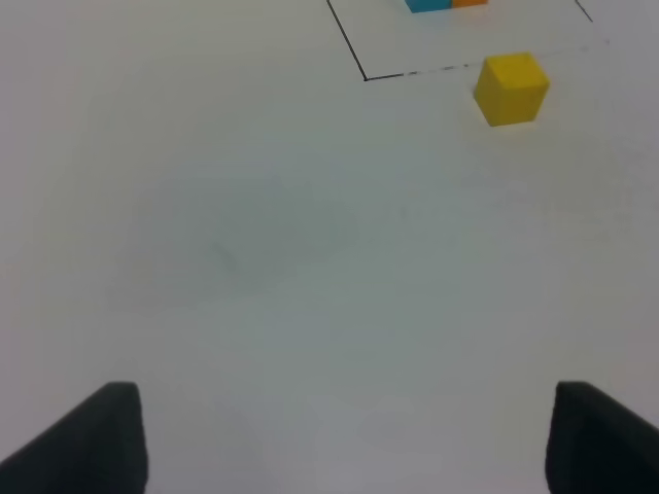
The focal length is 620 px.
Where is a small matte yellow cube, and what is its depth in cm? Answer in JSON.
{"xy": [513, 84], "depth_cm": 48.2}
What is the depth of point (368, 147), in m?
0.484
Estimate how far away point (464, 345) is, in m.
0.386
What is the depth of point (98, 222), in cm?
42.3
